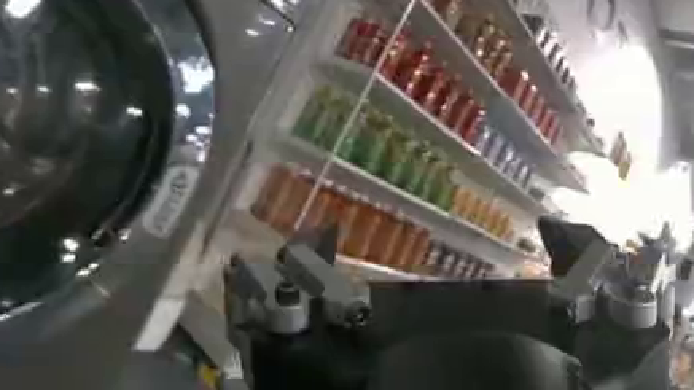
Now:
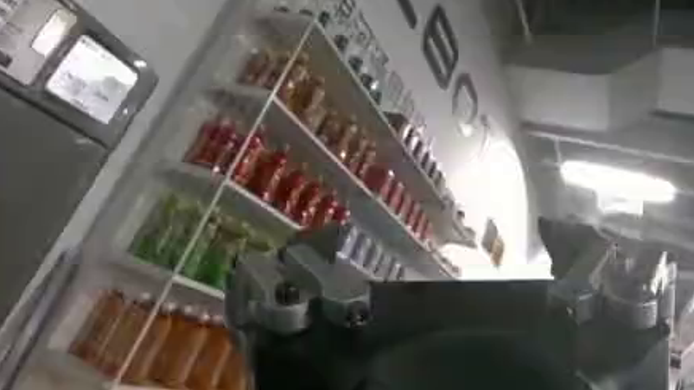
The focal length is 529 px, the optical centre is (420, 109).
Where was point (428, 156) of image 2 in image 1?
[562, 61]
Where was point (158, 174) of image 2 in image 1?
[313, 66]
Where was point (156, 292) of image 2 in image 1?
[317, 169]
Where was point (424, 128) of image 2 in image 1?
[558, 32]
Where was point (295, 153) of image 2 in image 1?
[436, 51]
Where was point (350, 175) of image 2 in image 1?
[486, 76]
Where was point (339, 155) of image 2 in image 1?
[476, 54]
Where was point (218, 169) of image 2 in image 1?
[367, 63]
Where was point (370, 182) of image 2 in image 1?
[504, 83]
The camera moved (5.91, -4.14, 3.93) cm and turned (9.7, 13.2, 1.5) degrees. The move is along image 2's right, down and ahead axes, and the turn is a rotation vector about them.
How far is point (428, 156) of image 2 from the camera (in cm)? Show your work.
Match in image 1: (562, 61)
Lens distortion: small
With the camera's turn undone = (562, 61) rotated by (-9.7, -13.2, -1.5) degrees = (436, 149)
Shift in x = 436 - 428 = 8 px, too small to triangulate
Depth by eye ≈ 340.5 cm
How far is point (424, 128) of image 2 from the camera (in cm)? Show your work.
Match in image 1: (558, 32)
Lens distortion: small
With the camera's turn undone = (558, 32) rotated by (-9.7, -13.2, -1.5) degrees = (431, 122)
Shift in x = 431 - 424 = 7 px, too small to triangulate
Depth by eye ≈ 393.6 cm
